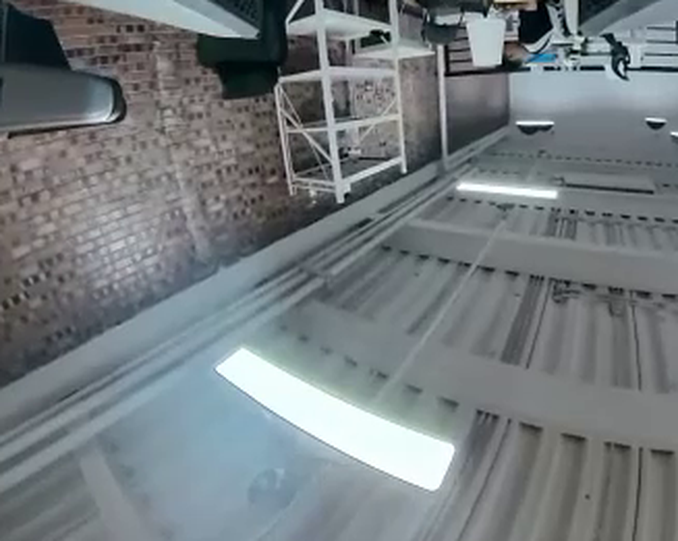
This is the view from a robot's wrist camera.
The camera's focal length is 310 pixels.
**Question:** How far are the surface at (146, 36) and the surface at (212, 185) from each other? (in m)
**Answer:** About 1.07 metres.

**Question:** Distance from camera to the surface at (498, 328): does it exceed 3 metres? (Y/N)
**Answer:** N.

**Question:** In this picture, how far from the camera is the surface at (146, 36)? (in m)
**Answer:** About 1.49 metres.

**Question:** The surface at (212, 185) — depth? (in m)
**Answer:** About 2.18 metres.

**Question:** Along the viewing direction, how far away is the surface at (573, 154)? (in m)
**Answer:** About 4.02 metres.

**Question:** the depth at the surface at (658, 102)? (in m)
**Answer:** About 2.72 metres.

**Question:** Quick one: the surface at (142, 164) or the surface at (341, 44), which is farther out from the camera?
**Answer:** The surface at (341, 44).

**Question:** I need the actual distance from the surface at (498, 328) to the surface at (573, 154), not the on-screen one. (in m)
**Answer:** About 4.01 metres.

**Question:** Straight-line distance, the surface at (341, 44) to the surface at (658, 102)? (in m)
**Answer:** About 4.99 metres.

